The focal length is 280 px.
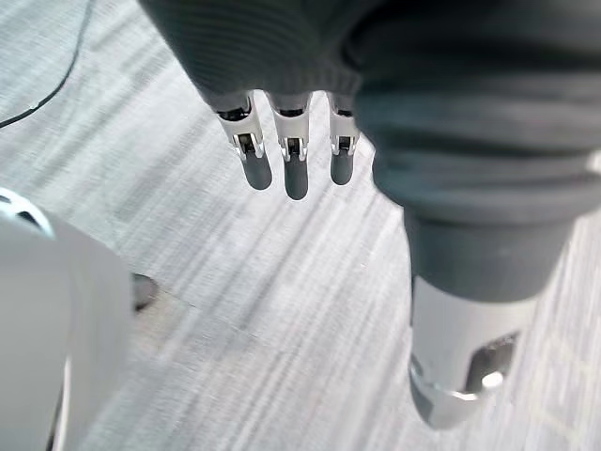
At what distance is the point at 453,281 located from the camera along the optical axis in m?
0.065

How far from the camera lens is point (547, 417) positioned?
105.6 centimetres

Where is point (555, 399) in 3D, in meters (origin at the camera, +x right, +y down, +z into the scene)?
(0.974, 0.657, 1.105)

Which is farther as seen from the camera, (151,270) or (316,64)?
(151,270)

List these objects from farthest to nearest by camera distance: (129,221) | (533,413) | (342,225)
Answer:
(533,413), (342,225), (129,221)

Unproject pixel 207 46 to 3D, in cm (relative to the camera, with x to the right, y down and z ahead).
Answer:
(-2.1, -3.9, 5.9)

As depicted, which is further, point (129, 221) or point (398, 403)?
point (398, 403)

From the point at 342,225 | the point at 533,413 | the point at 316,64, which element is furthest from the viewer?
the point at 533,413

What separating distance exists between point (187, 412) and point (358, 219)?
52.2 centimetres

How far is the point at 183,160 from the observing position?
0.540m

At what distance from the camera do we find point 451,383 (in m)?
0.081

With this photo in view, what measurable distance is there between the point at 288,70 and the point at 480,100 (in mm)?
41

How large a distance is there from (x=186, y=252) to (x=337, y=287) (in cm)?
33.1

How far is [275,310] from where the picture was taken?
574mm

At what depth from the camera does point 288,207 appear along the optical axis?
2.017 ft

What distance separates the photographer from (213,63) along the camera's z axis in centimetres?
6.5

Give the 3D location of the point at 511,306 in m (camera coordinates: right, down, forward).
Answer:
(0.047, 0.017, 0.066)

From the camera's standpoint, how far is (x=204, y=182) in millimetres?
548

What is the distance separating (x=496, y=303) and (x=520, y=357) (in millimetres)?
1223

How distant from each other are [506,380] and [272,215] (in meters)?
0.952

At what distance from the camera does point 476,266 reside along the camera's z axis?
6.1 centimetres

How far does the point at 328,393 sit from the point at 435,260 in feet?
2.083

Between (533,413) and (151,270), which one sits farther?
(533,413)
